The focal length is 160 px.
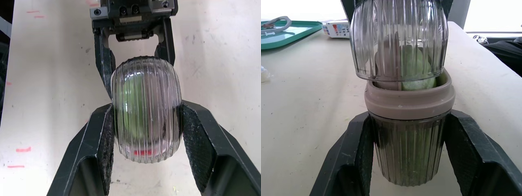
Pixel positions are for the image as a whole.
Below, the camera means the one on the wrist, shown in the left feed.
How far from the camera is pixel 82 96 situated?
0.206 m

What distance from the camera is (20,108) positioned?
0.212m

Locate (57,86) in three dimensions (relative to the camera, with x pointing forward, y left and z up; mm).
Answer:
(212, 97, 16)

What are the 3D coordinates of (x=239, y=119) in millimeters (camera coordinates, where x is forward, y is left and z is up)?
(188, -129, -25)

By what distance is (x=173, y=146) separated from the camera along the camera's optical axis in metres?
0.093

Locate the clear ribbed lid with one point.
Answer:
[146, 107]

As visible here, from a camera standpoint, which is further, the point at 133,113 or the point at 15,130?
the point at 15,130

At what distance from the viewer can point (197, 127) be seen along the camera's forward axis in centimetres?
7.1

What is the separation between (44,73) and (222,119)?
0.237m

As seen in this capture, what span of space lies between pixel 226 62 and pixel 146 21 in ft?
0.416

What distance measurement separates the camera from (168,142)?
9.0 cm

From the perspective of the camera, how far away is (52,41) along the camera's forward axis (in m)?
0.227

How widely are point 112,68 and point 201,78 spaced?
0.121 m

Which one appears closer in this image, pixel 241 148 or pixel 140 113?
pixel 241 148

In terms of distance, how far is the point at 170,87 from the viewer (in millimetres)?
93

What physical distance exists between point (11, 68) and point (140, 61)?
0.708 ft

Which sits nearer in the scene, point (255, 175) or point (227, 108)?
point (255, 175)

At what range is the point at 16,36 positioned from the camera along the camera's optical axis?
0.237 m
